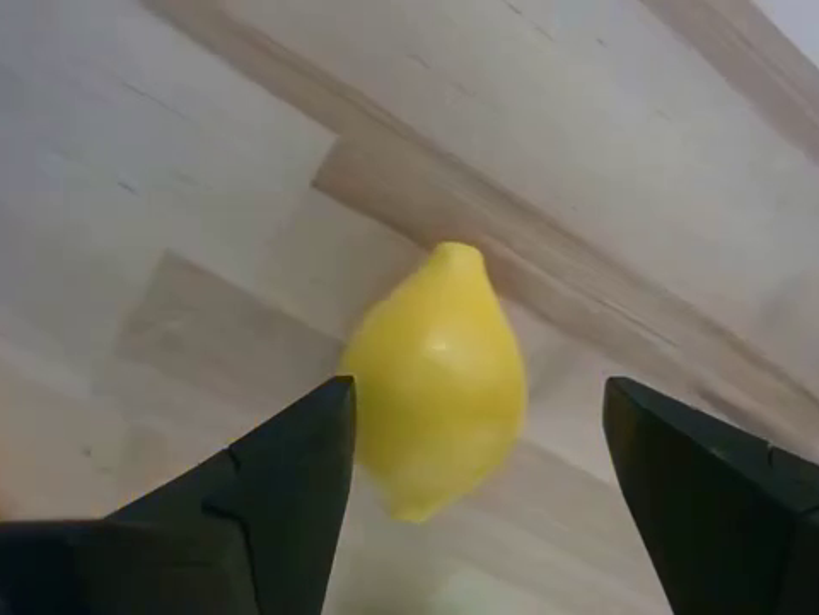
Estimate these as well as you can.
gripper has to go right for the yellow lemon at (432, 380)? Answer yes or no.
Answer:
no
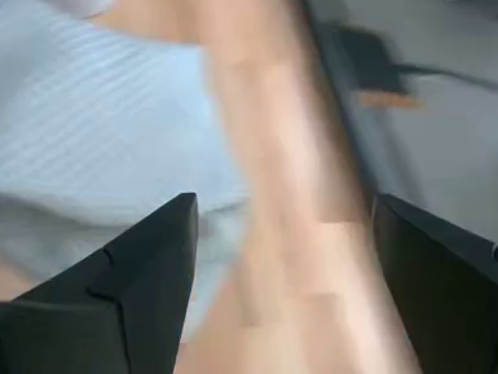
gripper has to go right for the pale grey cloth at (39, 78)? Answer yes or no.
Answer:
no
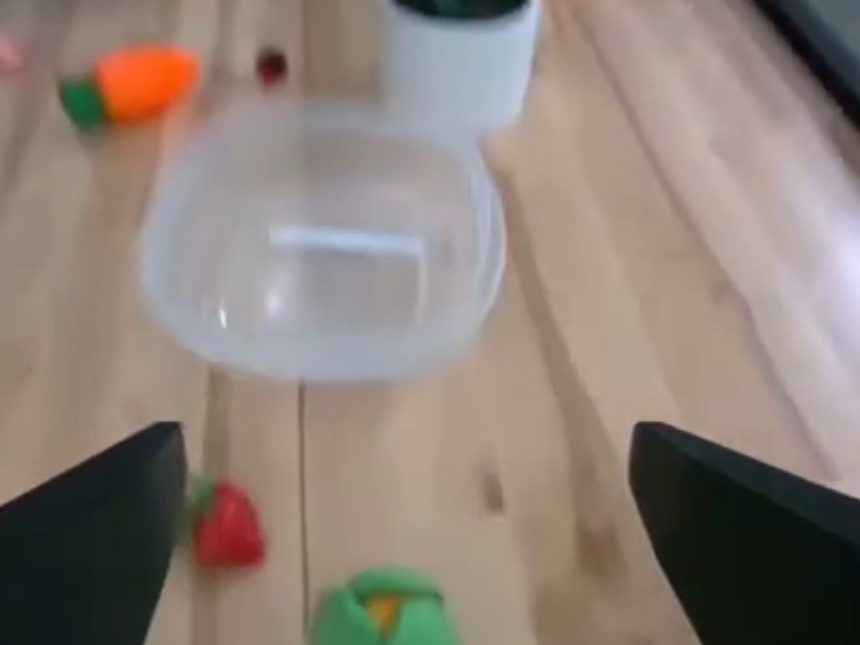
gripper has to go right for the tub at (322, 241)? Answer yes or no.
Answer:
no
